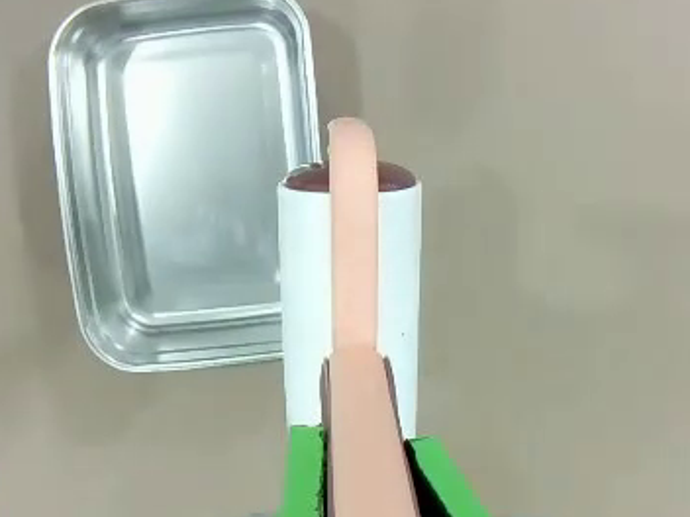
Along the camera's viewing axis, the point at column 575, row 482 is 44 cm out.
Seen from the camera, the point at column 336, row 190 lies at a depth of 17 cm.
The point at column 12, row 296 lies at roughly 39 cm from the camera.
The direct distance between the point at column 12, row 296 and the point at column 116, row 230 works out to 8 cm.
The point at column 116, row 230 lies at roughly 39 cm from the camera.
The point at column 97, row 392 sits 41 cm from the camera.
